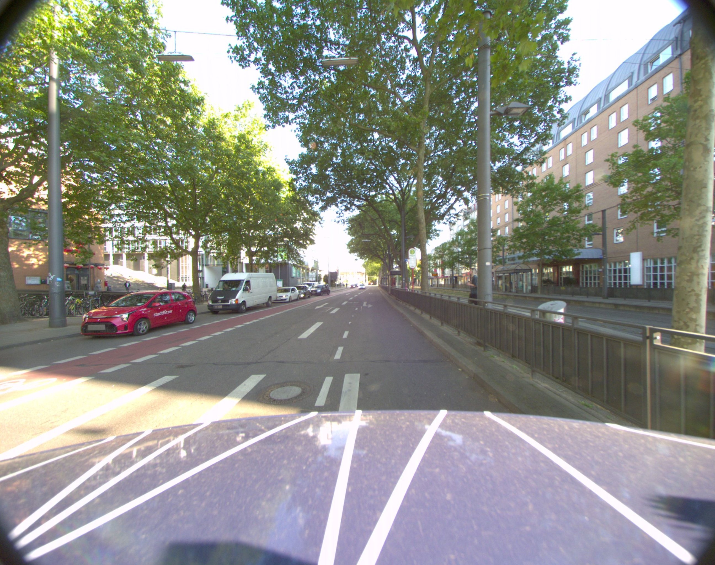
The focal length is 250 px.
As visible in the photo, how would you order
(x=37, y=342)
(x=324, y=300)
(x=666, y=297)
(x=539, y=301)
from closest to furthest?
(x=37, y=342) → (x=666, y=297) → (x=539, y=301) → (x=324, y=300)

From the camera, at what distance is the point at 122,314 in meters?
8.07

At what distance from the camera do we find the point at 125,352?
22.2 feet

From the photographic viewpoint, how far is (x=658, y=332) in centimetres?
818

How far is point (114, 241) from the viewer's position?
2197 centimetres

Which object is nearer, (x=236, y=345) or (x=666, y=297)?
(x=236, y=345)

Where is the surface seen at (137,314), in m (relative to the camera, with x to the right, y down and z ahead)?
(-7.35, 0.97, 8.33)

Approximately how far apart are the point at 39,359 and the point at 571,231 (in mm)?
31679

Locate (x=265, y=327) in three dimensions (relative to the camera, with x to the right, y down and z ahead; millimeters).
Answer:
(-3743, 1703, 10106)

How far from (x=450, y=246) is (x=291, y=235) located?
31246 millimetres

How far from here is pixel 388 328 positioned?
29.7 ft

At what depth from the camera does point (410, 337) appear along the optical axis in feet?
24.8

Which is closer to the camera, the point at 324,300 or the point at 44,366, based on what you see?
the point at 44,366

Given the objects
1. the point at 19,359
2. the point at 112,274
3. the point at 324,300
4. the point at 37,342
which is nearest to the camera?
the point at 19,359

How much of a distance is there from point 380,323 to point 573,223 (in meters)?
24.8

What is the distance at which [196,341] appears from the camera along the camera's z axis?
7.87 meters

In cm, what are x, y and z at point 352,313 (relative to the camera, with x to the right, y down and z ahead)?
(-33, 156, 1376)

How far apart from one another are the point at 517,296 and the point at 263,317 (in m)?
22.1

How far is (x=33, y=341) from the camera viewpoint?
7.82 meters

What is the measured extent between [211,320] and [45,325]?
616 centimetres

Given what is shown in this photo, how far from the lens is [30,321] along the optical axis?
39.7ft

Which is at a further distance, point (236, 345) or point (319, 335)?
point (319, 335)

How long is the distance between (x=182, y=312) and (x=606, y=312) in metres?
20.4
